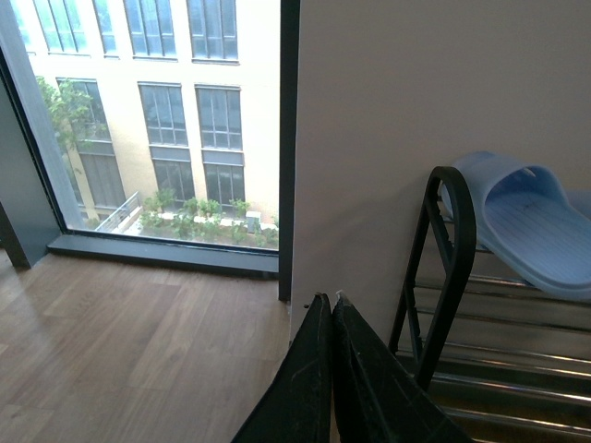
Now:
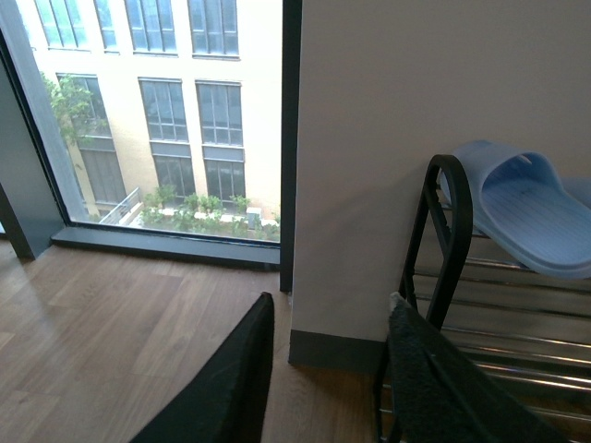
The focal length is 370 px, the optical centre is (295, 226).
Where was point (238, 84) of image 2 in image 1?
[238, 88]
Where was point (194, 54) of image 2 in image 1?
[193, 59]
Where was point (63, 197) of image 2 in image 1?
[59, 204]
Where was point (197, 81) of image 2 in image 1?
[196, 86]
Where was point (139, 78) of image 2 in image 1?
[139, 83]
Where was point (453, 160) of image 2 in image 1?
[455, 172]
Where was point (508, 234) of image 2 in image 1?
[512, 251]
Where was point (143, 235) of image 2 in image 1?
[140, 243]
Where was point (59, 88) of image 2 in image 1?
[59, 92]
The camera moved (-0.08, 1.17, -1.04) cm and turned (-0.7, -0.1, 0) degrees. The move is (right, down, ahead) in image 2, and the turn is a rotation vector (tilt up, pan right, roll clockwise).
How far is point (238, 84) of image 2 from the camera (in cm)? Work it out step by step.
Match in image 1: (238, 88)
Lens distortion: small
Corrected for the turn = (238, 88) rotated by (0.7, 0.1, 0) degrees = (238, 83)
Disparity in y = 83 − 84 = -1 px, too small to triangulate
Depth ≈ 87.7 cm
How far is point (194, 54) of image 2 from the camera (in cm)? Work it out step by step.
Match in image 1: (193, 59)
Lens distortion: small
Corrected for the turn = (193, 59) rotated by (0.7, 0.1, 0) degrees = (193, 54)
Disparity in x = 193 − 194 = -1 px, too small to triangulate
Depth ≈ 85.4 cm
